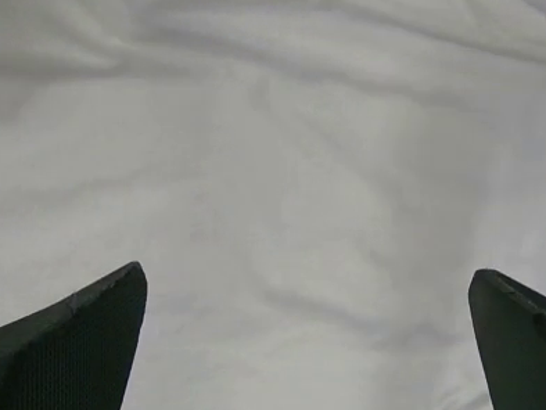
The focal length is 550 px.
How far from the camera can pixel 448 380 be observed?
46.6 cm

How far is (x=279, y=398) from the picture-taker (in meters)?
0.39

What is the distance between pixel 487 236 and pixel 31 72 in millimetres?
344

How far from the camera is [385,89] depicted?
1.145 ft

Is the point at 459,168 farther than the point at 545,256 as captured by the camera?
No

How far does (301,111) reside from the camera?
12.90 inches

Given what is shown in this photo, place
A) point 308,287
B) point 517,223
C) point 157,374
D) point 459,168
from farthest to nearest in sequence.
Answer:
point 517,223 > point 459,168 > point 308,287 > point 157,374

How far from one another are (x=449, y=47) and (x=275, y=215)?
165mm

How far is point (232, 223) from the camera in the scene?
33.1 cm

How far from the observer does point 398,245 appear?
1.290 ft

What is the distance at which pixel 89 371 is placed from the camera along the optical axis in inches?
4.45

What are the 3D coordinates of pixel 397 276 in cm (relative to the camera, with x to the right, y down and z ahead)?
(9.3, 5.3, 40.2)

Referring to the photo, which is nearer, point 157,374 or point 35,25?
point 35,25

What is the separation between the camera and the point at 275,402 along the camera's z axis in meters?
0.39

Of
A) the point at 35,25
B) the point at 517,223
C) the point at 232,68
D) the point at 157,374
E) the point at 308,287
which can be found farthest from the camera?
the point at 517,223

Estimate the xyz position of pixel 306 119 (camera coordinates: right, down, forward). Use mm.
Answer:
(21, -52, 331)

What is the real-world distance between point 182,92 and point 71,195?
0.08 meters

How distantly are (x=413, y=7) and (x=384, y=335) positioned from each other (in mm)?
239

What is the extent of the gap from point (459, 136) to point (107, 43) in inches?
9.70

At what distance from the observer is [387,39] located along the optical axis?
1.112ft

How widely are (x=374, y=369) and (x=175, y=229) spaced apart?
206 millimetres

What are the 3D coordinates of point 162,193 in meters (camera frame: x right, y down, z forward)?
(-0.060, -0.007, 0.308)

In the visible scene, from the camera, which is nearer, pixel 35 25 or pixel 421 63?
pixel 35 25
